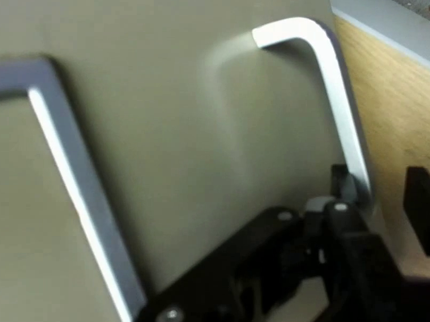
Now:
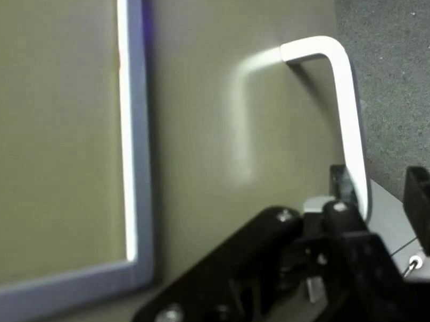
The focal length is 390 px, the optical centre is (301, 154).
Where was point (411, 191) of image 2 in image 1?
on the gripper
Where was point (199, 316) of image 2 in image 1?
on the gripper
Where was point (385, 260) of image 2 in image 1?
on the gripper
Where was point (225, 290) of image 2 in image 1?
on the gripper
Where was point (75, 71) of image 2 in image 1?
out of view
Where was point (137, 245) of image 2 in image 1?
moved
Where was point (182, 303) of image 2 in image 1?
on the gripper
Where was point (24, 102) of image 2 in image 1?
out of view
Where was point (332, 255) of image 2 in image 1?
on the gripper
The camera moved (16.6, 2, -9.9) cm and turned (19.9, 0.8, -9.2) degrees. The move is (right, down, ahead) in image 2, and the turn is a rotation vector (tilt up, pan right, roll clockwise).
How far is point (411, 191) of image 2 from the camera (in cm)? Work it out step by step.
Same point in image 1: it moves with the camera, so can't triangulate
Depth ≈ 16.5 cm
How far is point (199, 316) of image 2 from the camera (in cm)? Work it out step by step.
Same point in image 1: it moves with the camera, so can't triangulate
Depth ≈ 8.2 cm
